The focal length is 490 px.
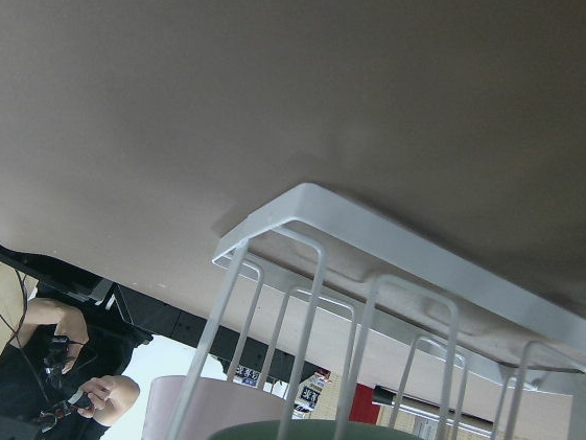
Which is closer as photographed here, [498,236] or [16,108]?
[498,236]

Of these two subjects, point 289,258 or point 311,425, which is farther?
point 289,258

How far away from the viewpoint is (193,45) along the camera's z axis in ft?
0.40

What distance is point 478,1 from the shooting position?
0.08 meters

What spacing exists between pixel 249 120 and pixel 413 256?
0.255ft

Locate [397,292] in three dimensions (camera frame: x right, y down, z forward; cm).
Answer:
(5.6, 3.9, 26.1)

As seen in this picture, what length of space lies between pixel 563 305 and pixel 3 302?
123.9cm

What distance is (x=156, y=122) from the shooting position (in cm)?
16.8

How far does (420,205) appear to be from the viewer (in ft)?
0.53

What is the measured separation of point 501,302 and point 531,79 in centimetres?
11.7

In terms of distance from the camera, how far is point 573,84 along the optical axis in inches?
3.65

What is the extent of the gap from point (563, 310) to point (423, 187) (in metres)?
0.10

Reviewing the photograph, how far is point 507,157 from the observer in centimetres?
12.1

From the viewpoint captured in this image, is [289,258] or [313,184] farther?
[289,258]

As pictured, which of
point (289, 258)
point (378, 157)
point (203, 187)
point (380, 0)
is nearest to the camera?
point (380, 0)

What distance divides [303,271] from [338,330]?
0.566 feet

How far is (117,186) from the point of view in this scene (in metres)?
0.25

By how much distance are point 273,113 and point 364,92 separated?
0.03 metres

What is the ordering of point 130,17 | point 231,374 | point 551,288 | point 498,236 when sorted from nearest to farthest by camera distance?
1. point 130,17
2. point 498,236
3. point 551,288
4. point 231,374

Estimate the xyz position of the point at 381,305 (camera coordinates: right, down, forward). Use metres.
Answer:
(0.055, 0.053, 0.298)

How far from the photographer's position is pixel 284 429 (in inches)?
6.97

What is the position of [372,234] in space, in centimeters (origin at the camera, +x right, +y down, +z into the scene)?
(2.8, 0.5, 17.1)

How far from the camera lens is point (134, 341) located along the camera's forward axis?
1.72 metres
